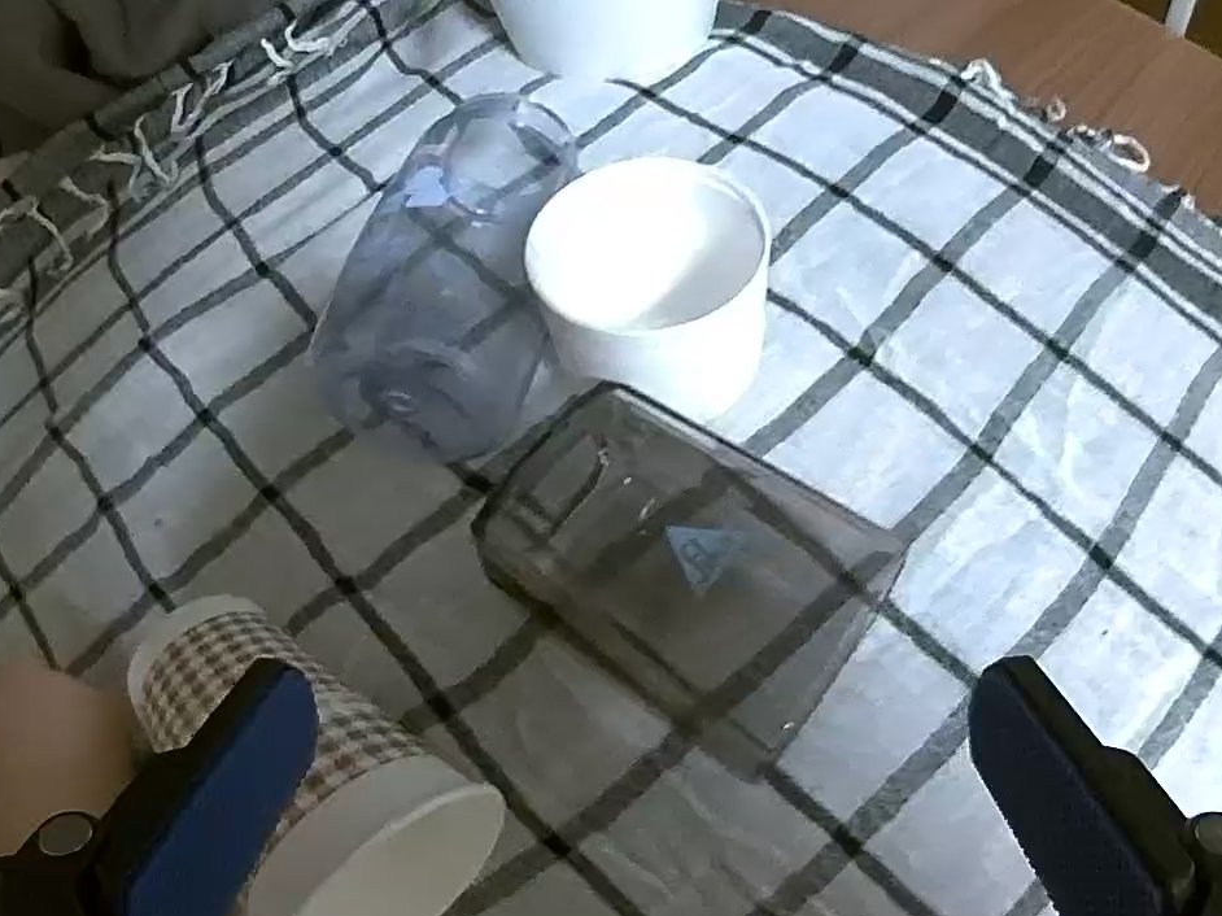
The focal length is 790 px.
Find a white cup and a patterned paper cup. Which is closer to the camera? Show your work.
White cup: at (646, 260), depth ≈ 21.8 cm
Patterned paper cup: at (380, 840), depth ≈ 14.1 cm
Depths: 14.1 < 21.8
Answer: patterned paper cup
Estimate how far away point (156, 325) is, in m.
0.304
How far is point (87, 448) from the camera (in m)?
0.277
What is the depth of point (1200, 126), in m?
0.308
